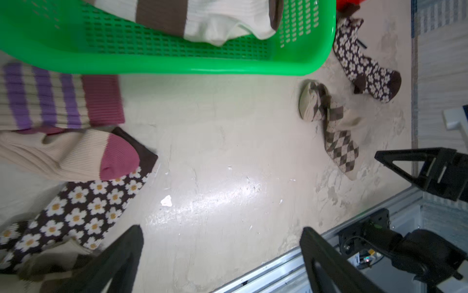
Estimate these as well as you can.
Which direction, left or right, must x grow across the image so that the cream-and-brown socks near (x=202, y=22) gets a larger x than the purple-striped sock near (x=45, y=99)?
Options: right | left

right

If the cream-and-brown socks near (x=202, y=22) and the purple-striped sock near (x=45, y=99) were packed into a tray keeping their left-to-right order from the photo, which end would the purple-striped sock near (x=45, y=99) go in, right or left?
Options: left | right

left

